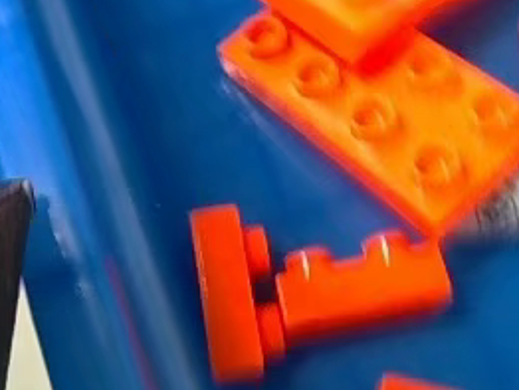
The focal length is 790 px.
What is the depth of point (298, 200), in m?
0.157
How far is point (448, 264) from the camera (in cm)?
14.8
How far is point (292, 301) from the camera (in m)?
0.139
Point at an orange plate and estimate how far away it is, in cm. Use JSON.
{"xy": [426, 131], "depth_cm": 14.8}
